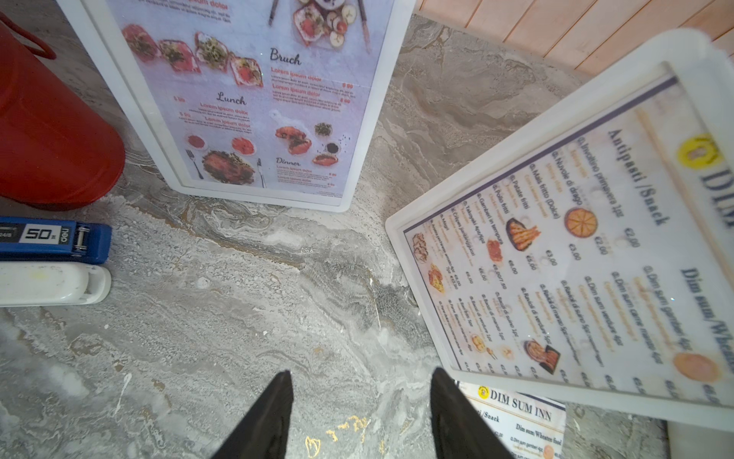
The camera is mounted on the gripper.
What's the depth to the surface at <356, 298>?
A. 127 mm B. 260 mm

B

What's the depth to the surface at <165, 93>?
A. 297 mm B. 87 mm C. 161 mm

C

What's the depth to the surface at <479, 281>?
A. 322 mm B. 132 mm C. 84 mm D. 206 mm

D

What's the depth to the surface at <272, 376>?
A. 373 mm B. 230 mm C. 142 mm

B

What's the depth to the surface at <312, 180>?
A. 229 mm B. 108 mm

A

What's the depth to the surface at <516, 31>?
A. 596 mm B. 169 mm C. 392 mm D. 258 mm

C

